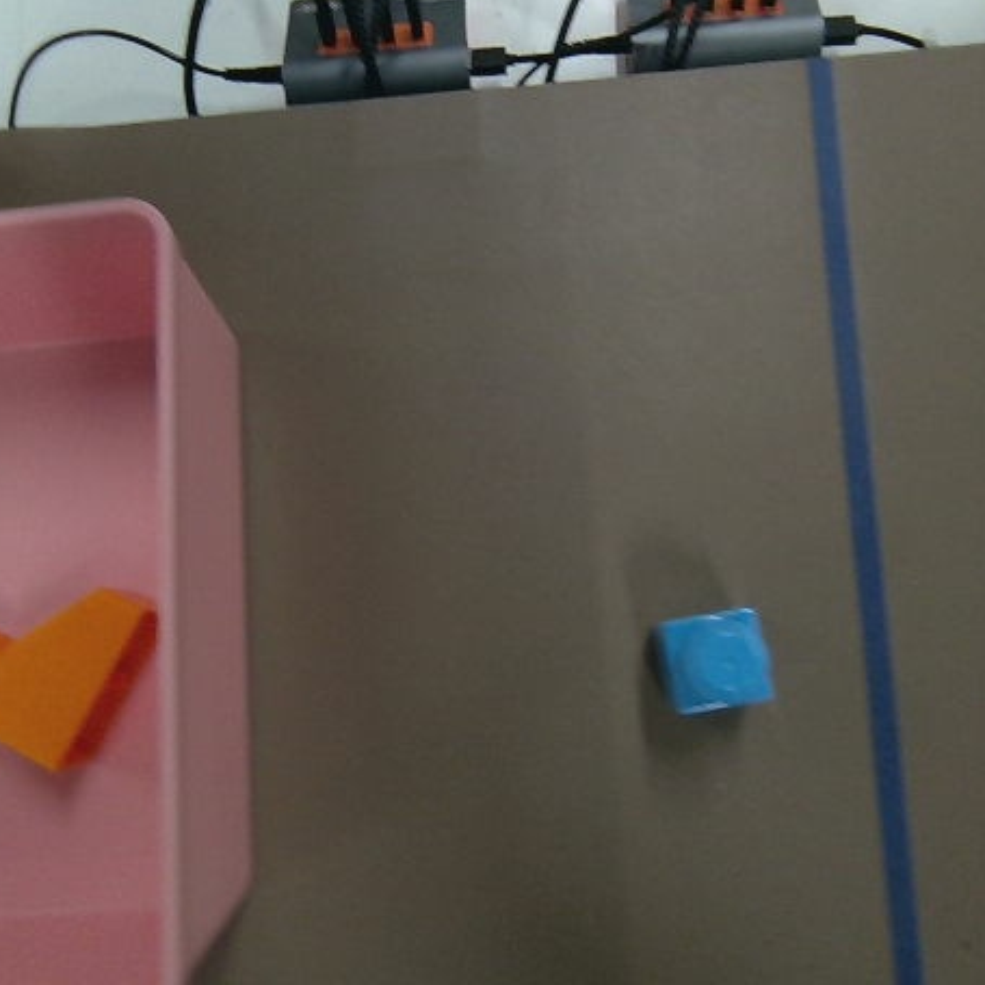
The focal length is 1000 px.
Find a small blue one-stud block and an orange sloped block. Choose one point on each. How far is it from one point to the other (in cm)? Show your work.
Small blue one-stud block: pixel (719, 665), depth: about 31.6 cm
Orange sloped block: pixel (55, 678), depth: about 35.1 cm
Gap in the image plane: about 22.5 cm
Depth gap = 35.1 - 31.6 = 3.5 cm
Straight-line distance = sqrt(gap in the image plane^2 + depth gap^2) = sqrt(22.5^2 + 3.5^2) = 22.8 cm
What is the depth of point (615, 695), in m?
0.37
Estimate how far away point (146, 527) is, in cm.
39.2
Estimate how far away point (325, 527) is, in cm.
38.9
